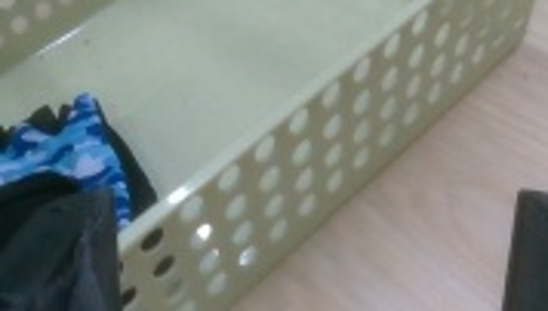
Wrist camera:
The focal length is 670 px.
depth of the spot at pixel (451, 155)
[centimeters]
about 28.6cm
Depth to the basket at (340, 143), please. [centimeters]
about 23.9cm
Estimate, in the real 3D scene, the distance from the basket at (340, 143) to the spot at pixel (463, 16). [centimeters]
about 7.1cm
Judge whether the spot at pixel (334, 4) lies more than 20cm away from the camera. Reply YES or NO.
YES
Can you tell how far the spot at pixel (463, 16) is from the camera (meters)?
about 0.258m
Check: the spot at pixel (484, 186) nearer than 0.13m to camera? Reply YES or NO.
NO
